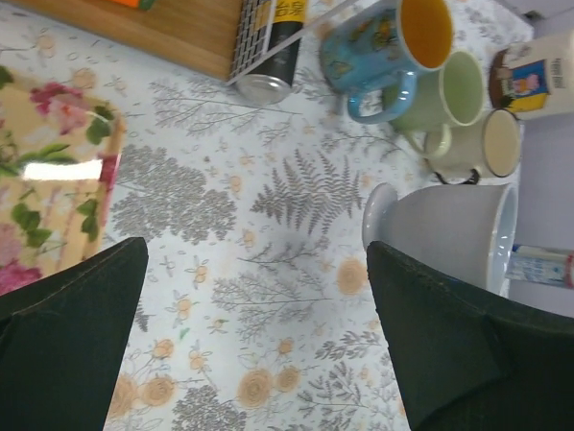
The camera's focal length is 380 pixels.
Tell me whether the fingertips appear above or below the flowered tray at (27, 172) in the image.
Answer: Below
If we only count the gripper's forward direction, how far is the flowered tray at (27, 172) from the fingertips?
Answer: About 12.4 centimeters
